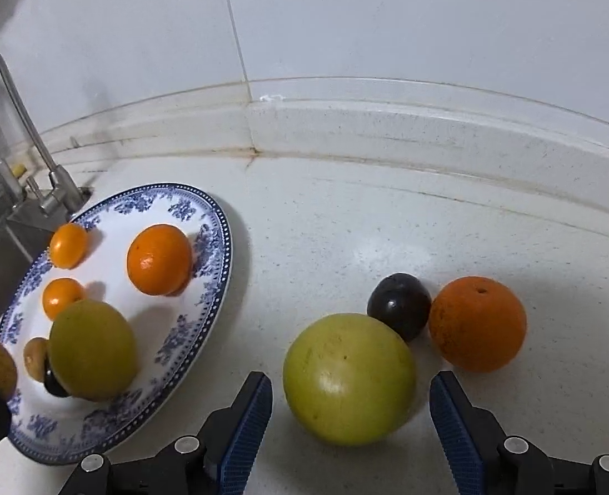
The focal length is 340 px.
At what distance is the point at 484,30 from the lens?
157mm

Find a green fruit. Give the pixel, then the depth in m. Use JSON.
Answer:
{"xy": [348, 378], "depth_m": 0.098}

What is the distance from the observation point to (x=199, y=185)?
27.5 centimetres

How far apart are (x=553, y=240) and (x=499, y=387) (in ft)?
0.352

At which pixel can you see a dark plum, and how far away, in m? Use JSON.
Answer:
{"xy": [398, 306], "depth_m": 0.134}

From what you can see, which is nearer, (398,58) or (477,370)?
(477,370)

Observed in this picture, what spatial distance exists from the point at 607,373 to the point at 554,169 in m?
0.139

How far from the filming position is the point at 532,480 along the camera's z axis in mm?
50

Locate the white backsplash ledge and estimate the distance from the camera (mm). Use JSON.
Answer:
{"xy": [457, 126], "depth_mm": 200}

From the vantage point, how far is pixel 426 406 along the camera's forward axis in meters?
0.123

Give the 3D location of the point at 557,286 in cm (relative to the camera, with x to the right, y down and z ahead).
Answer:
(13.5, 1.8, 14.7)

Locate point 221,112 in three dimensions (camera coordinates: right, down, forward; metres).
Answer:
(-0.073, -0.116, 0.273)

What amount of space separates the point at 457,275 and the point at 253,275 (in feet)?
0.365

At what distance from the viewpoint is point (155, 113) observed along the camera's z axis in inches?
12.30

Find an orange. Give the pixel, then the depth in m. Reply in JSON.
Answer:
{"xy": [478, 322], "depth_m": 0.112}

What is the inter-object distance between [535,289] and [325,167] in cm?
16.9

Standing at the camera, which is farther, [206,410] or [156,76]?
[156,76]

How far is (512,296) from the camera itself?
0.116 metres

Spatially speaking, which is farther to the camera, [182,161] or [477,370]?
[182,161]

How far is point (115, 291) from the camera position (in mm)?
203

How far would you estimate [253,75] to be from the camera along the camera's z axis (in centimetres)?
25.0
